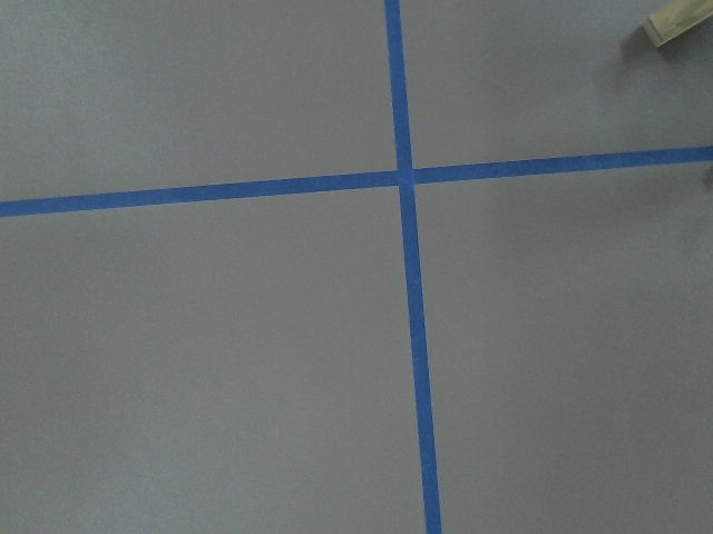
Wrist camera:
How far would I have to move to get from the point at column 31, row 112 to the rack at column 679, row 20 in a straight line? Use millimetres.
422 mm

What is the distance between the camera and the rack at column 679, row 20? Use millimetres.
340 mm

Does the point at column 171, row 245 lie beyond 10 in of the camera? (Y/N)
Y

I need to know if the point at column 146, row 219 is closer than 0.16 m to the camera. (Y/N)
N

